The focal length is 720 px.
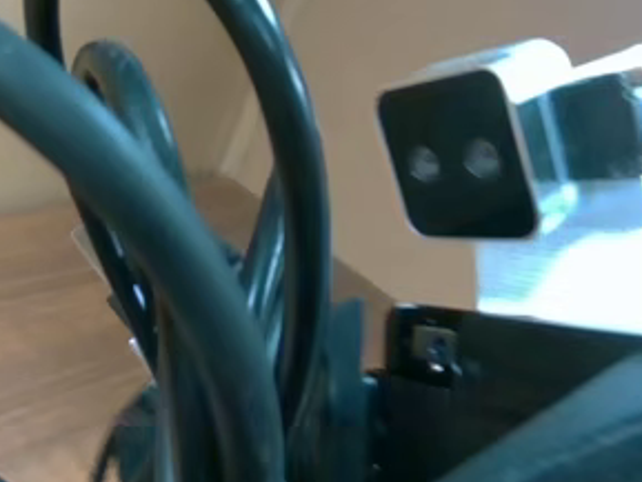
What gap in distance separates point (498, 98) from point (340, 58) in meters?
0.760

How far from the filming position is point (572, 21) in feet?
2.468

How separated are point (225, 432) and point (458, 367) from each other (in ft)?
0.407

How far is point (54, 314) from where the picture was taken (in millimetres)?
653

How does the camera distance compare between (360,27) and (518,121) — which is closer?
(518,121)

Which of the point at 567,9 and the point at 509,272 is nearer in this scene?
the point at 509,272

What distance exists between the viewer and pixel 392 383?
206mm

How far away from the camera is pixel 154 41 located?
786mm

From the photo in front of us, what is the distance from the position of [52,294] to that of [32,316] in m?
0.041

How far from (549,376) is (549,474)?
0.186ft

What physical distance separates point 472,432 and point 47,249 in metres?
0.634

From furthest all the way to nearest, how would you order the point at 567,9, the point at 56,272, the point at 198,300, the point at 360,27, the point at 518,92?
the point at 360,27
the point at 567,9
the point at 56,272
the point at 518,92
the point at 198,300

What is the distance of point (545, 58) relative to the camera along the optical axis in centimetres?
16.7

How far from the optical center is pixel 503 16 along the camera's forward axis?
78.8 centimetres

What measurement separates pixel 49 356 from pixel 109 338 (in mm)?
65

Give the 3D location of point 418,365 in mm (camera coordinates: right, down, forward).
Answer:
(26, 34, 203)

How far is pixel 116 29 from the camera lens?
73.5 centimetres

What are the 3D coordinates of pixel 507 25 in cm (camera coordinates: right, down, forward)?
(19.3, -22.7, 78.7)

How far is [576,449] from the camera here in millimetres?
115

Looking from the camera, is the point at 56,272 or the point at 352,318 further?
the point at 56,272

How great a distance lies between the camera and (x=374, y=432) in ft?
0.685

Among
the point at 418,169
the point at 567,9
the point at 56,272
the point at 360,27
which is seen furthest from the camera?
the point at 360,27

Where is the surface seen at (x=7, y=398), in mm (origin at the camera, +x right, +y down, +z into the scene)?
(-252, 127, 551)
